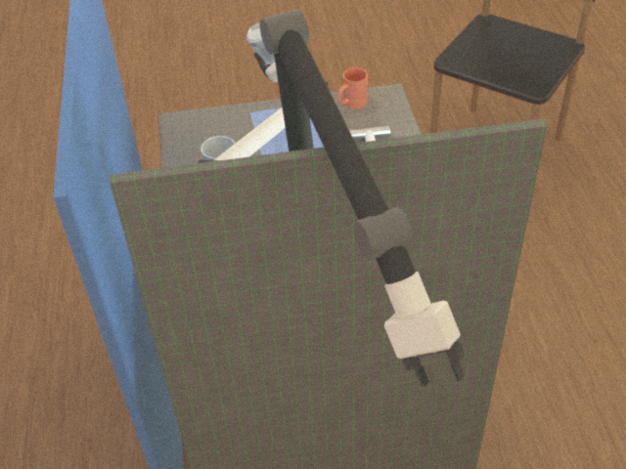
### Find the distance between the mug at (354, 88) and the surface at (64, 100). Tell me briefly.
approx 0.97 m

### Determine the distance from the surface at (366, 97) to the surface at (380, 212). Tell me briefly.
About 1.15 m, straight-line.

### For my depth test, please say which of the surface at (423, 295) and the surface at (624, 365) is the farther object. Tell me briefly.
Looks like the surface at (624, 365).

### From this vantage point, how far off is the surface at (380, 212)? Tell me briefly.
About 1.22 m from the camera.

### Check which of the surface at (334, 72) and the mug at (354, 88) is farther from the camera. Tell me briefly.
The surface at (334, 72) is the farther one.

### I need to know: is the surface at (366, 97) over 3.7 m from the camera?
nope

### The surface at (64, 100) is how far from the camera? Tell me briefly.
Looks like 1.50 m.

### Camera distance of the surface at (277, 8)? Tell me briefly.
Approximately 4.23 m.

